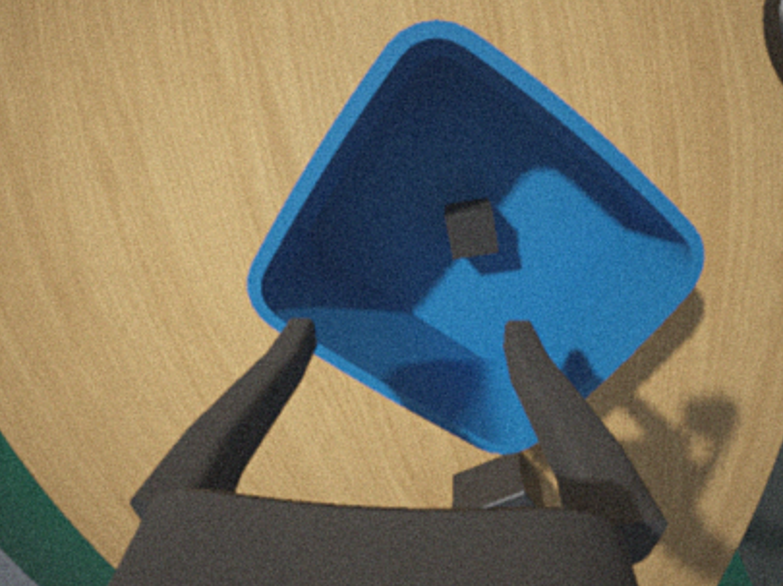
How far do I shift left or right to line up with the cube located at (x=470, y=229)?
The TCP must translate sideways to align with the cube located at (x=470, y=229), by 2.5 cm to the right.
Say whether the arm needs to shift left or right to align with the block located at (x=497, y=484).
In the photo, the block located at (x=497, y=484) is found to the right of the gripper.
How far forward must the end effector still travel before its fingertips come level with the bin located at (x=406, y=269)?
The remaining forward travel before the fingers are even with the bin is 9.9 cm.
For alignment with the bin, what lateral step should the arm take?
Centering the tool tip on the bin calls for a sideways translation of 0.8 cm to the left.
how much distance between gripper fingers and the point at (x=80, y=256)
The gap between the jaw tips and the point at (x=80, y=256) is about 26.8 cm.
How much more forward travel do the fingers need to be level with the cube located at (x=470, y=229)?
Along where the gripper points, the separation between its tips and the cube located at (x=470, y=229) is 7.6 cm.
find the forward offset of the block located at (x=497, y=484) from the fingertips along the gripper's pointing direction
Along the gripper's pointing direction, the block located at (x=497, y=484) lies ahead of the fingertips by 7.0 cm.
